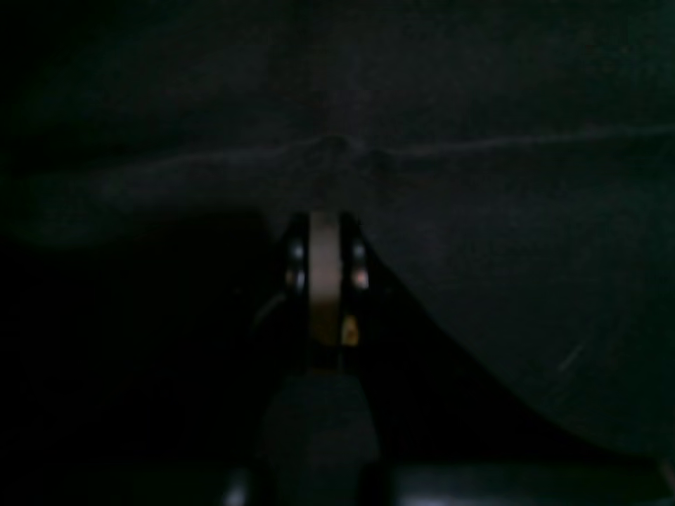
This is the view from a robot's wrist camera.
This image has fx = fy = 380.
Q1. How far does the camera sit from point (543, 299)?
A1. approx. 14.3 cm

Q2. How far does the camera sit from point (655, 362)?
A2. approx. 14.5 cm

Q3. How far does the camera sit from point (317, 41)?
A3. approx. 12.5 cm

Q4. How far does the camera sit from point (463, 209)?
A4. approx. 13.6 cm

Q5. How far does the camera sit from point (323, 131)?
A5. approx. 13.3 cm

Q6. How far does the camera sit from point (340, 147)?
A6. approx. 13.4 cm

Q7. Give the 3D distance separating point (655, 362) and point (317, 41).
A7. approx. 16.7 cm

